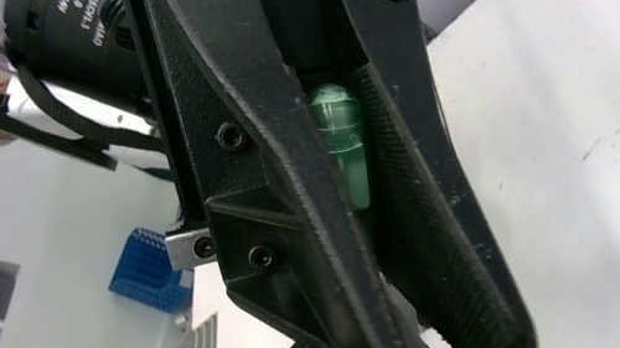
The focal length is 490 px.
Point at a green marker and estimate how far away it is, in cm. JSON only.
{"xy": [336, 109], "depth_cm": 9.6}
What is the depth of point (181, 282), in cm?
234.5
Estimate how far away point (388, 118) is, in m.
0.09
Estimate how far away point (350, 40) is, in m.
0.10
